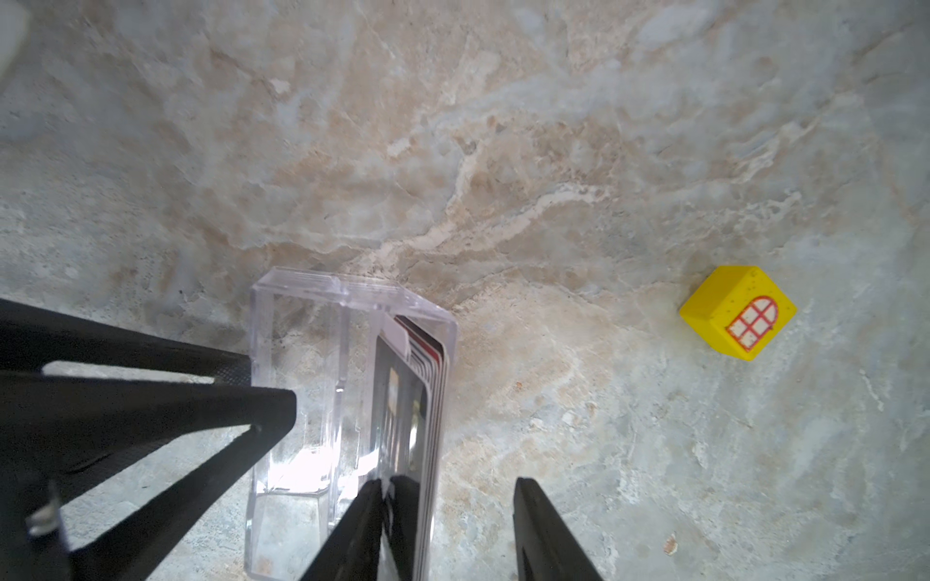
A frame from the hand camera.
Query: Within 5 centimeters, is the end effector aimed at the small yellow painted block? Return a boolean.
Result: False
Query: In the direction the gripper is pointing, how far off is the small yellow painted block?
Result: Approx. 6.6 centimeters
